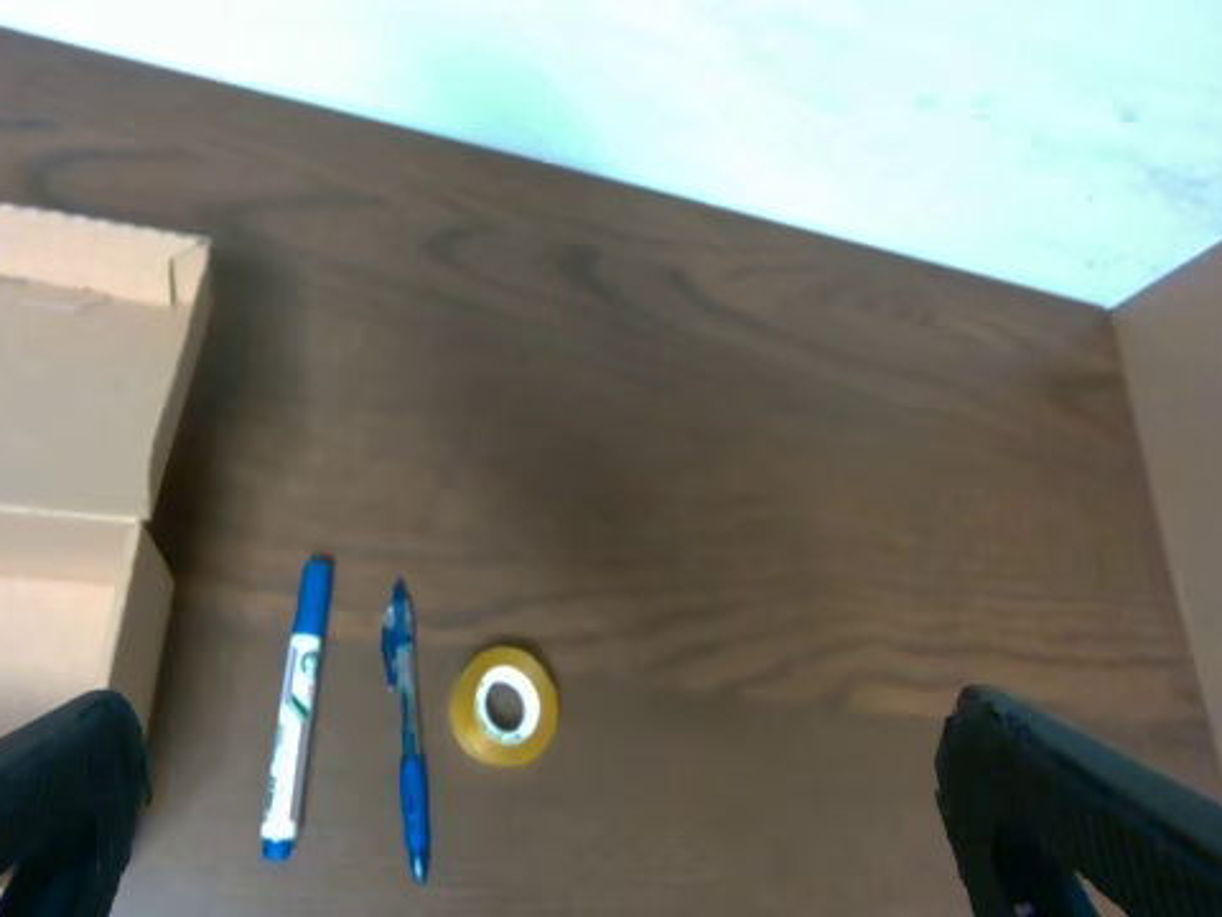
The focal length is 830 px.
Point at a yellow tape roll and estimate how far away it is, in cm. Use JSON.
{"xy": [500, 742], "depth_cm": 41.2}
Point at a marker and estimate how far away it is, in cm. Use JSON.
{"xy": [296, 714], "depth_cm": 39.7}
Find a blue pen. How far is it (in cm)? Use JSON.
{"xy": [398, 615], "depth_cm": 43.7}
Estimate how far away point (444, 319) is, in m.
0.519
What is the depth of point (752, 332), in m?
0.577
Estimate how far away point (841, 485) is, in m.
0.545
